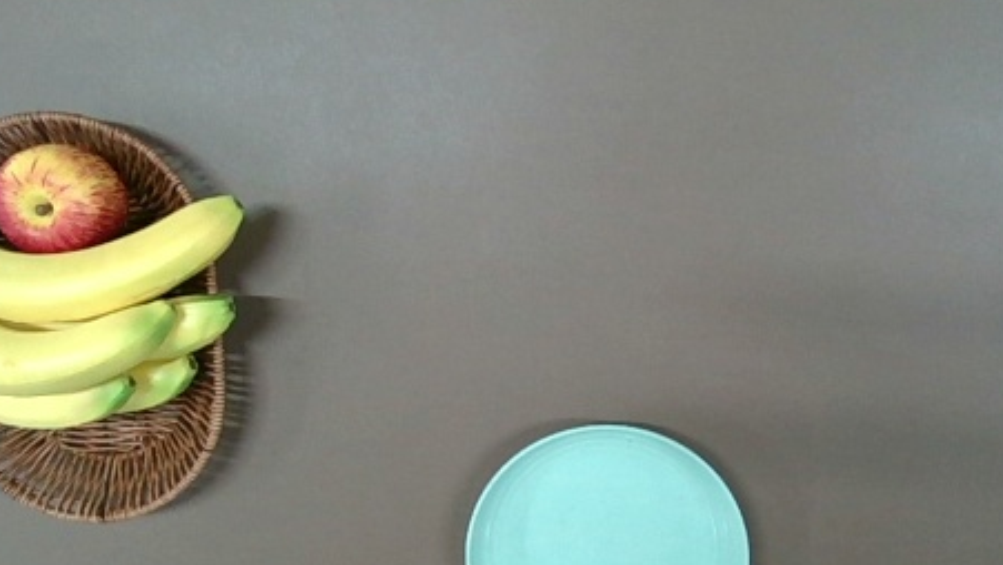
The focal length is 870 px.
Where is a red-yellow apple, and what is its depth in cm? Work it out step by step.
Pixel: (54, 194)
Edge pixels: (58, 143), (58, 250)
Size in pixels = 250 − 143 = 107 px
Actual size ≈ 6.7 cm
Distance from the camera = focal length × actual size ÷ size in pixels = 870 × 6.7 ÷ 107 = 54.5 cm
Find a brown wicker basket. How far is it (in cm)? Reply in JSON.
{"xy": [123, 466], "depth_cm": 61.9}
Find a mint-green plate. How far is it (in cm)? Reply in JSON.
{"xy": [608, 543], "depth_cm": 62.4}
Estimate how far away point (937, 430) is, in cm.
60.7
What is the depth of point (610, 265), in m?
0.59
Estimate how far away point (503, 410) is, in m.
0.61
